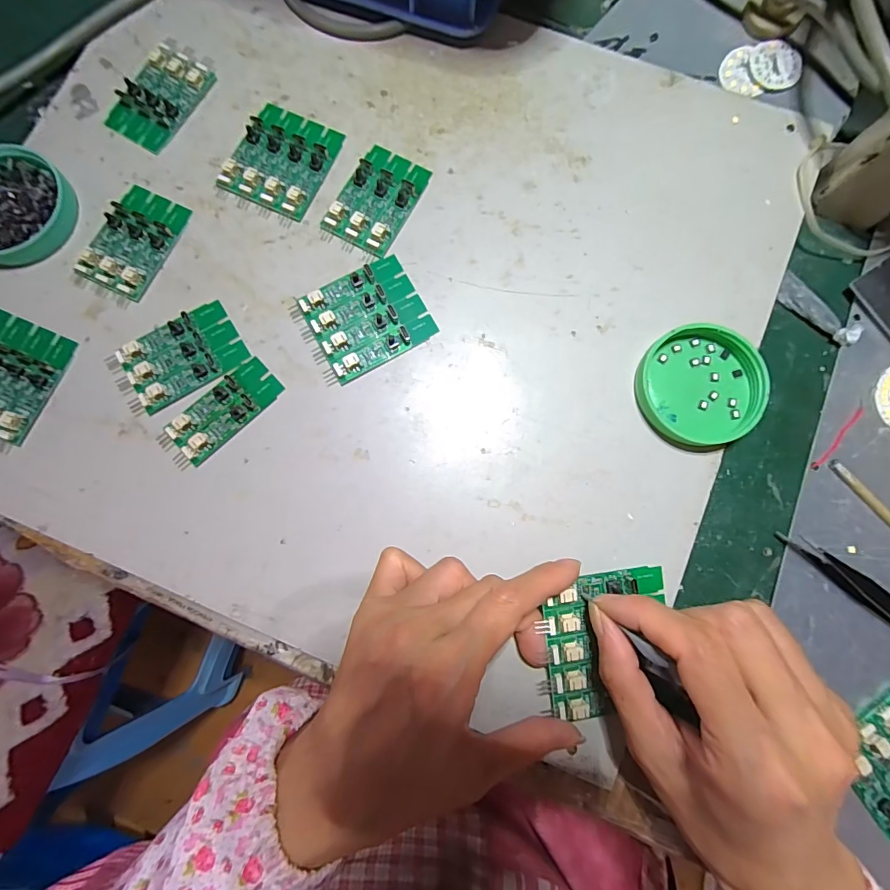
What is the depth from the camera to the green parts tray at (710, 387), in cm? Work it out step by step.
Edge pixels: (633, 387), (769, 387)
Real size parallel to the image plane ≈ 7.3 cm
Size in the image = 769 - 633 = 136 px
Focal length ≈ 430 px
Depth = focal length · real size / size in the image = 430 · 7.3 / 136 = 23.1 cm
